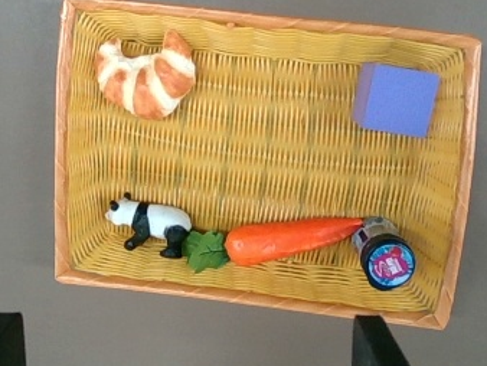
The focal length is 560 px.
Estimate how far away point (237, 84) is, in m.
0.59
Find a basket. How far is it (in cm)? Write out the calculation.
Position in the image: (262, 144)
Opposite edges: (57, 138), (468, 183)
Span in the image = √((468 − 57)² + (183 − 138)²) = 413 px
Real span ≈ 39.7 cm
Depth = focal length × real span / span in the image = 560 × 39.7 / 413 = 53.8 cm
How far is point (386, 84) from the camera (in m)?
0.52
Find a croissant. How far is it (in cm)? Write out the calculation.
Position in the image: (150, 84)
Opposite edges: (98, 84), (194, 70)
Span in the image = √((194 − 98)² + (84 − 70)²) = 97 px
Real span ≈ 9.9 cm
Depth = focal length × real span / span in the image = 560 × 9.9 / 97 = 57.2 cm
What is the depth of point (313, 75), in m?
0.58
